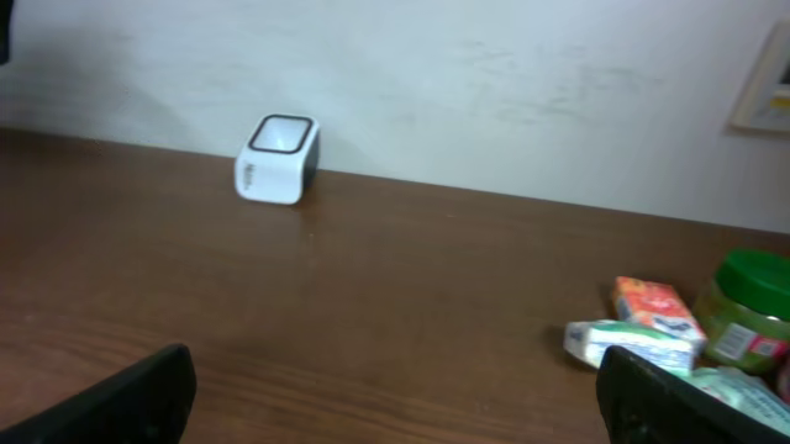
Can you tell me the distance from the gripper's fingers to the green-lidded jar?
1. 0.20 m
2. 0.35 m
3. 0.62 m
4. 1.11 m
2
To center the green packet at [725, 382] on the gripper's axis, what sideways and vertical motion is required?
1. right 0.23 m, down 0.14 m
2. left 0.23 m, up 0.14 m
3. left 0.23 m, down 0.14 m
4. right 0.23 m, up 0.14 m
1
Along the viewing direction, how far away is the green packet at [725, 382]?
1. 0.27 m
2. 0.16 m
1
